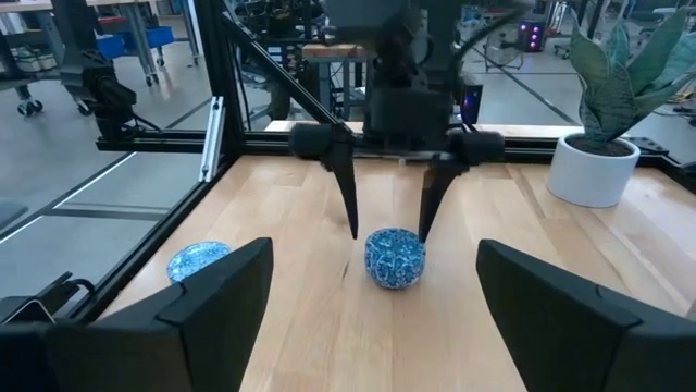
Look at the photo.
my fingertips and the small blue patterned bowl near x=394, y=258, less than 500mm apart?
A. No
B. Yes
B
